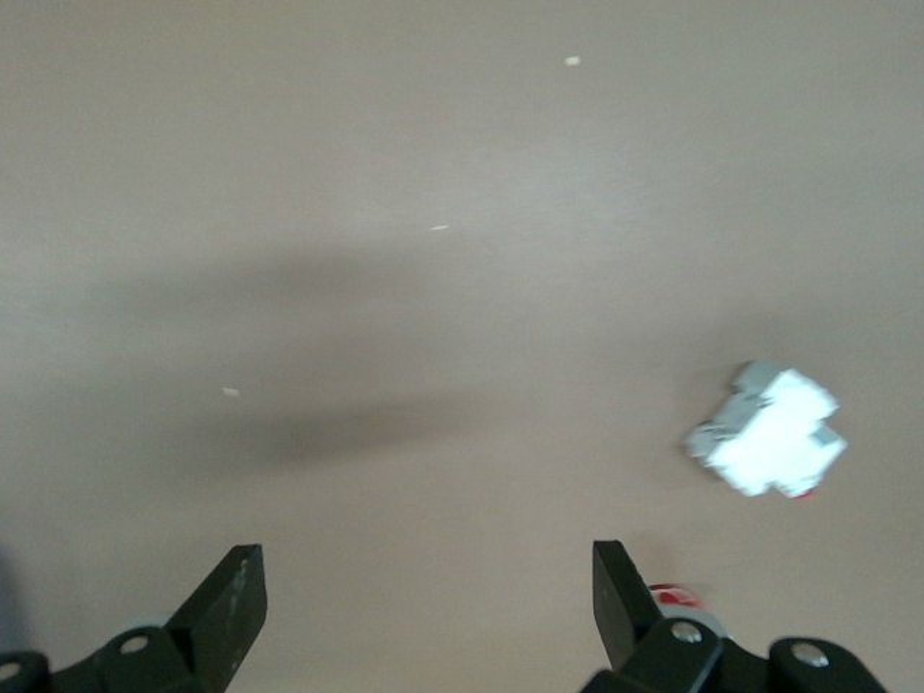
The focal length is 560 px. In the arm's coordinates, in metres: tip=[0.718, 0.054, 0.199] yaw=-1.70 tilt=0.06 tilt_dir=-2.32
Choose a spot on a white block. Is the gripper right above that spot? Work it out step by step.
White block: at (765, 429)
Going straight down, the gripper lands at: (429, 394)
Error right in the image: about 0.209 m
Error up in the image: about -0.020 m
Image right, in the arm's axes = (cos(yaw), sin(yaw)) = (cos(-1.70), sin(-1.70)) = (-0.129, -0.992)
Image up, in the arm's axes = (-sin(yaw), cos(yaw)) = (0.992, -0.129)
Move = error right * image right + error up * image up = 0.209 * (-0.129, -0.992) + (-0.020) * (0.992, -0.129) = (-0.047, -0.205) m
Goal = tip + move = (0.718, 0.054) + (-0.047, -0.205) = (0.671, -0.151) m
Distance to move = sqrt((-0.047)^2 + (-0.205)^2) = 0.210 m
Lined up (within 0.02 m)? 0.210 >= 0.02, so no
